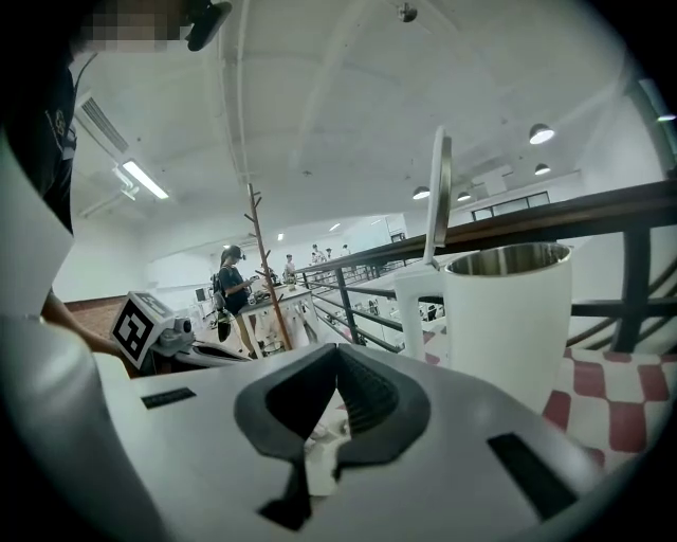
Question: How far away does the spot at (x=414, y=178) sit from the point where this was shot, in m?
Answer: 4.519

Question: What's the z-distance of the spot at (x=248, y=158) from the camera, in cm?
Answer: 271.9

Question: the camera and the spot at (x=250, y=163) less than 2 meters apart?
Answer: no

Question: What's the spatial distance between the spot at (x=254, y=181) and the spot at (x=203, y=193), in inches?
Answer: 52.8

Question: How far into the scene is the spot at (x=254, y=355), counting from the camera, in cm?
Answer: 189.5

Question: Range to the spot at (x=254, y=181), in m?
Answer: 3.364

